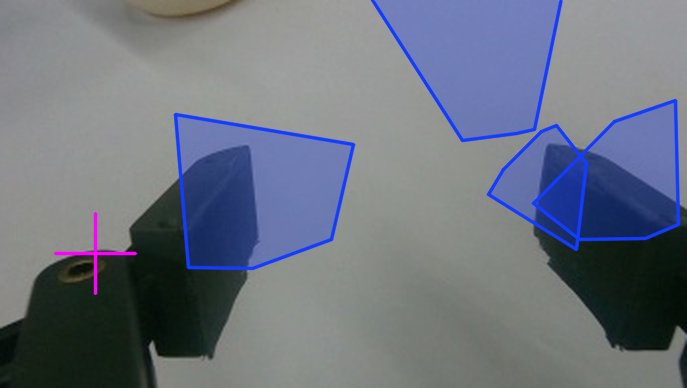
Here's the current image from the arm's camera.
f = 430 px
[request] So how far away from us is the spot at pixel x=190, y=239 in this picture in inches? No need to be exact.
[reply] 3 in from the camera.
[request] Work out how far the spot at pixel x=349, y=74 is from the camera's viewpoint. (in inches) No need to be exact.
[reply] Around 9 in.
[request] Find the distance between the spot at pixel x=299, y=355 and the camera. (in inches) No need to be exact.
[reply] I'd estimate 6 in.
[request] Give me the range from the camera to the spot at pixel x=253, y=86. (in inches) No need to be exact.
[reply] Maybe 9 in.
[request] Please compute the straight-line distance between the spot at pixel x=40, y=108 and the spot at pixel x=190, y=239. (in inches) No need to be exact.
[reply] That's roughly 9 in.
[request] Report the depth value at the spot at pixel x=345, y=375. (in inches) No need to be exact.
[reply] About 6 in from the camera.
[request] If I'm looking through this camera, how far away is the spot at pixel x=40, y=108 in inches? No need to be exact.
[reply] Looks like 9 in.
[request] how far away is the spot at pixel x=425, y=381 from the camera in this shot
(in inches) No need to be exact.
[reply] That's 5 in.
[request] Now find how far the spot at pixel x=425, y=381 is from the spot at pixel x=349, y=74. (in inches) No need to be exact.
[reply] They're about 6 in apart.
